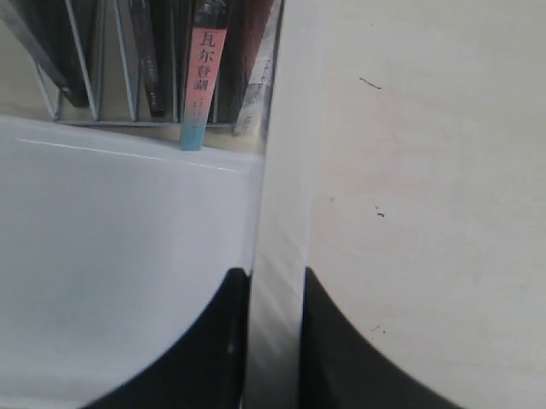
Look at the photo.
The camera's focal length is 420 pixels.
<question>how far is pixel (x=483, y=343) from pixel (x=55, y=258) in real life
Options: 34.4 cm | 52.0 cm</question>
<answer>34.4 cm</answer>
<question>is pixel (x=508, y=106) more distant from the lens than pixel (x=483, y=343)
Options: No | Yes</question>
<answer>Yes</answer>
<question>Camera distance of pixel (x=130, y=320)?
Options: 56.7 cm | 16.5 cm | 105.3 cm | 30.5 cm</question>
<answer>30.5 cm</answer>
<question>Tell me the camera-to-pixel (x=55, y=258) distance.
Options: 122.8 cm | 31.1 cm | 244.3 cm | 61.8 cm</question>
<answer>31.1 cm</answer>
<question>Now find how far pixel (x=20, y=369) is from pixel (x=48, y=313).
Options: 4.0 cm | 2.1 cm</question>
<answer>4.0 cm</answer>
